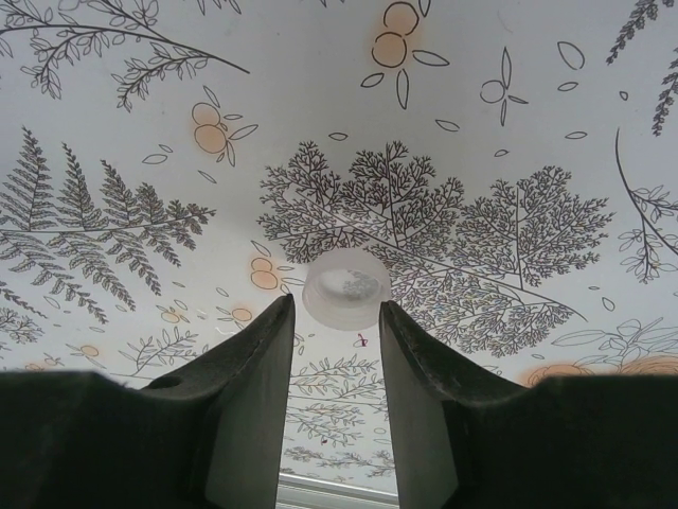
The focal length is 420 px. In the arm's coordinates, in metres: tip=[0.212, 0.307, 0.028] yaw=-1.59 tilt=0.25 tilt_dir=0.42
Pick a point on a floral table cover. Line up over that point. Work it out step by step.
Floral table cover: pixel (509, 127)
Where the gripper would land: (341, 278)
Gap right in the picture ≈ 0.049 m
Gap up in the picture ≈ 0.061 m
Picture right, in the arm's axes = (cos(yaw), sin(yaw)) = (cos(-1.59), sin(-1.59)) = (-0.019, -1.000)
Picture up, in the arm's axes = (-sin(yaw), cos(yaw)) = (1.000, -0.019)
Move = gap right · picture right + gap up · picture up = 0.049 · (-0.019, -1.000) + 0.061 · (1.000, -0.019) = (0.060, -0.050) m
Goal = tip + move = (0.212, 0.307) + (0.060, -0.050) = (0.272, 0.257) m
Distance to move = √(0.060² + (-0.050)²) = 0.078 m
Lined up already (within 0.02 m)? 0.078 ≥ 0.02, so no
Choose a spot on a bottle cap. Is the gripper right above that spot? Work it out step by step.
Bottle cap: pixel (345, 288)
Where the gripper would land: (341, 278)
Gap right in the picture ≈ 0.001 m
Gap up in the picture ≈ -0.005 m
Picture right, in the arm's axes = (cos(yaw), sin(yaw)) = (cos(-1.59), sin(-1.59)) = (-0.019, -1.000)
Picture up, in the arm's axes = (-sin(yaw), cos(yaw)) = (1.000, -0.019)
Move = gap right · picture right + gap up · picture up = 0.001 · (-0.019, -1.000) + (-0.005) · (1.000, -0.019) = (-0.005, -0.001) m
Goal = tip + move = (0.212, 0.307) + (-0.005, -0.001) = (0.207, 0.306) m
Distance to move = √((-0.005)² + (-0.001)²) = 0.005 m
Lined up (within 0.02 m)? 0.005 < 0.02, so yes
